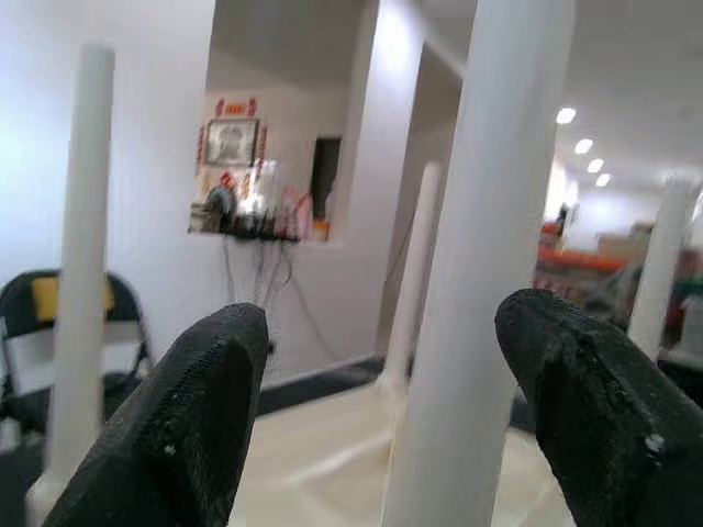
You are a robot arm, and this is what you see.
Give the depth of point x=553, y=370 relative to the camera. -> about 0.074 m
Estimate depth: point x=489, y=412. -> about 0.109 m
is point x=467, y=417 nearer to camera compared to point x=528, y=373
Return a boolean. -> false
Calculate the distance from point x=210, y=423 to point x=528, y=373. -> about 0.057 m
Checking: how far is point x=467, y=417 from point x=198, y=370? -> about 0.071 m
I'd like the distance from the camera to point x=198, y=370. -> about 0.069 m
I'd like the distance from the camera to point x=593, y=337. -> about 0.070 m
